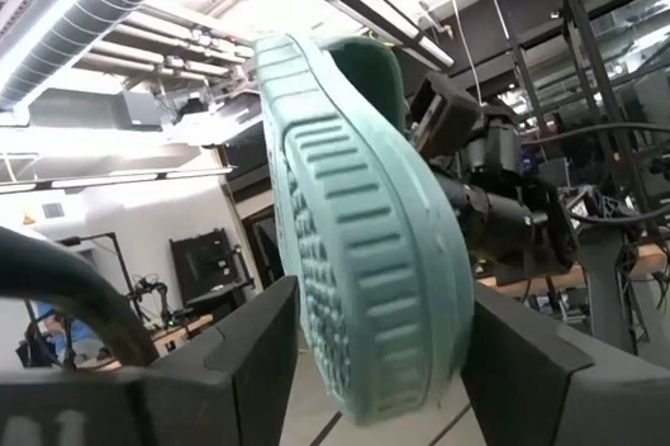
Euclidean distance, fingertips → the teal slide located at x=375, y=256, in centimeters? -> 3.6 centimeters.
